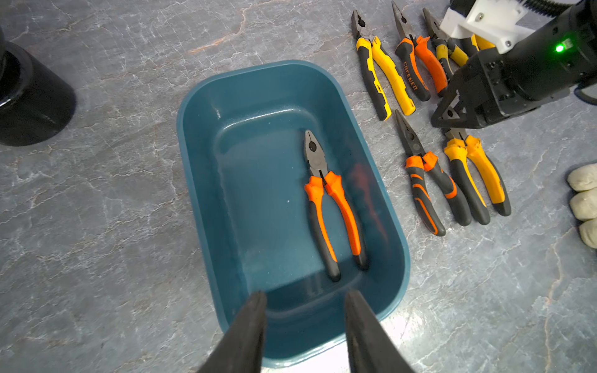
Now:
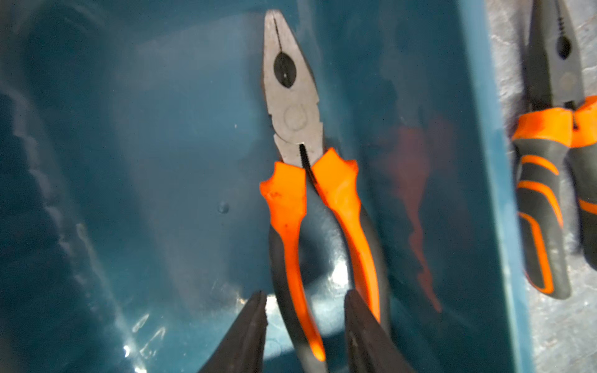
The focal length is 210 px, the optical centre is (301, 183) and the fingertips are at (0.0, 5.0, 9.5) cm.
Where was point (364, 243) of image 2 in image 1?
[347, 205]
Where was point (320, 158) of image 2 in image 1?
[327, 174]
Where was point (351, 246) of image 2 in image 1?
[341, 207]
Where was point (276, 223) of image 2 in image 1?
[312, 197]
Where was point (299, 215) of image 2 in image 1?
[321, 195]
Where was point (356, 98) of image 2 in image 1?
[337, 153]
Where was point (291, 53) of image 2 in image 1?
[314, 141]
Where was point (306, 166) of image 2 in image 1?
[322, 177]
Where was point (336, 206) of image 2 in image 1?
[334, 190]
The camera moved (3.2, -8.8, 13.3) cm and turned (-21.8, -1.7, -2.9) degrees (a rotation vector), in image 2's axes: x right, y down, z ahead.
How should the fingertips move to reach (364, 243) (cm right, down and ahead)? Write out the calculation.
Same point in image 1: (347, 205)
Lens distortion: small
Without the rotation = (347, 205) rotated by (21.8, 1.7, 2.9) degrees = (356, 126)
Shift in y = 126 - 243 = -117 px
Pixels from centre = 126 - 183 = -57 px
Depth = (focal length * move down - pixels from centre * move ahead) / shift = (210 * (-8.8) - (-57) * 13.3) / (-117) = (-1848 - (-758.1)) / (-117) = -1089.9 / (-117) = 9.3 cm
Right of the camera: about 2.8 cm
Down from the camera: about 2.5 cm
Offset = (right, down, depth) - fingertips = (2.8, 2.5, 9.3) - (0.0, 5.0, 9.5) = (2.8, -2.5, -0.2) cm
Between the fingers? no
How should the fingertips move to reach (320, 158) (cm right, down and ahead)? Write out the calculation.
Same point in image 1: (327, 174)
Lens distortion: small
Without the rotation = (327, 174) rotated by (21.8, 1.7, 2.9) degrees = (339, 90)
Shift in y = 90 - 158 = -68 px
Pixels from centre = 90 - 183 = -93 px
Depth = (focal length * move down - pixels from centre * move ahead) / shift = (210 * (-8.8) - (-93) * 13.3) / (-68) = (-1848 - (-1236.9)) / (-68) = -611.1 / (-68) = 9.0 cm
Right of the camera = (x - centre x) * depth / focal length = (320 - 301) * 9.0 / 210 = 0.8 cm
Down from the camera = (y - centre y) * depth / focal length = (158 - 183) * 9.0 / 210 = -1.1 cm
Offset = (right, down, depth) - fingertips = (0.8, -1.1, 9.0) - (0.0, 5.0, 9.5) = (0.8, -6.1, -0.5) cm
Between the fingers? no
